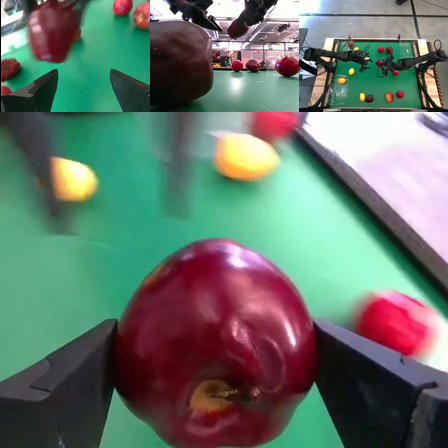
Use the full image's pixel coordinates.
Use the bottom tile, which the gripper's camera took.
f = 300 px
how far is the dark red apple at pixel (215, 341) away from the gripper tips
Measure in inches. Answer: 1.1 inches.
